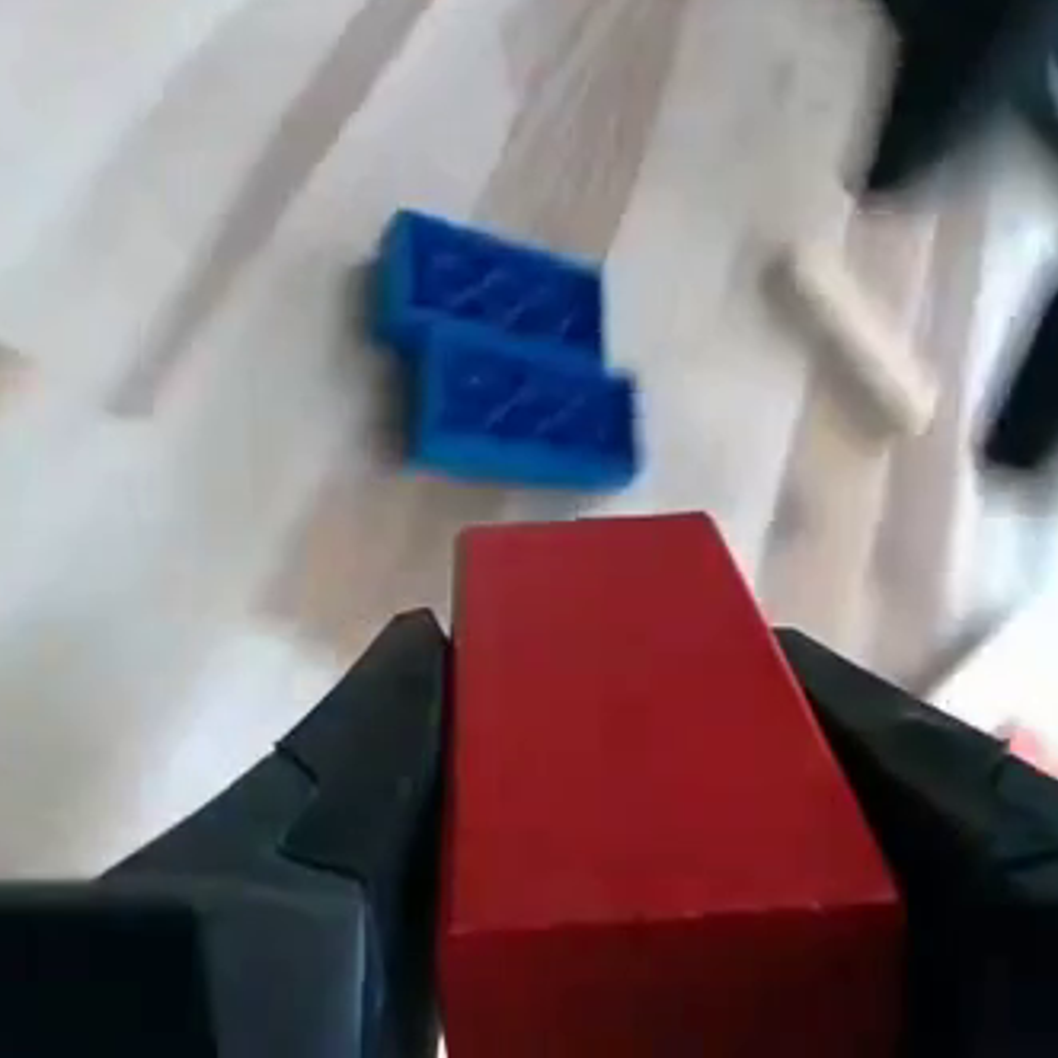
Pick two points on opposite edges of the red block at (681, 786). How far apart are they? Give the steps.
Physical size ≈ 2.9 cm
Endpoints: (449, 786), (848, 786)
Apparent size = 848 − 449 = 399 px
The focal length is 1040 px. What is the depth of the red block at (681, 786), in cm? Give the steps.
Depth = focal length × physical size ÷ apparent size = 1040 × 2.9 ÷ 399 = 7.6 cm
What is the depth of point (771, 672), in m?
0.089
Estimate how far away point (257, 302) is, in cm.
27.1
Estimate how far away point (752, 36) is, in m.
0.426
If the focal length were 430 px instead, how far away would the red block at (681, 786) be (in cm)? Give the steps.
Depth = focal length × physical size ÷ apparent size = 430 × 2.9 ÷ 399 = 3.1 cm
